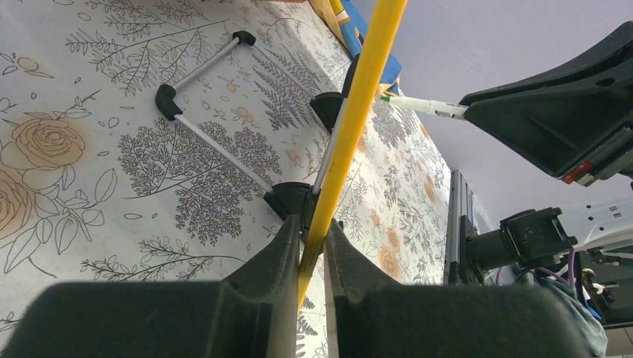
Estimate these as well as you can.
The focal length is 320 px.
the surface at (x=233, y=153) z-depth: 257 mm.
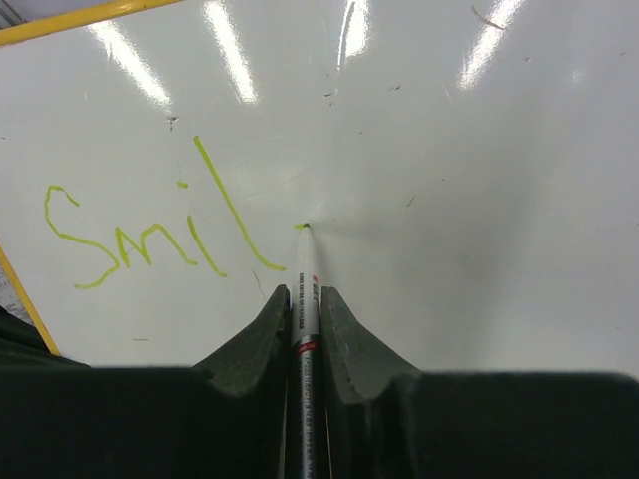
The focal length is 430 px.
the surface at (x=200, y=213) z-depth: 210 mm.
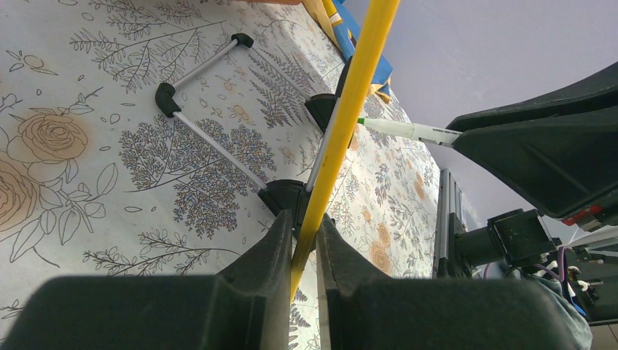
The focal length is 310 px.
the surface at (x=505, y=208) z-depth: 818 mm.
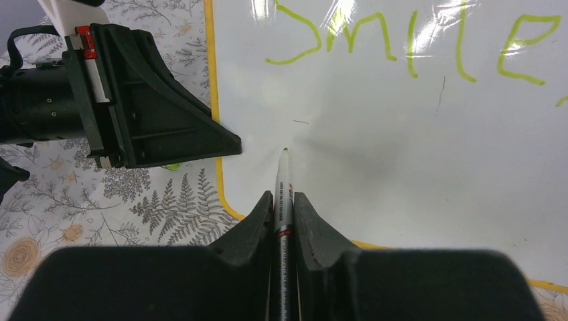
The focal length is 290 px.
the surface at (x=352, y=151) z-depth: 212 mm.
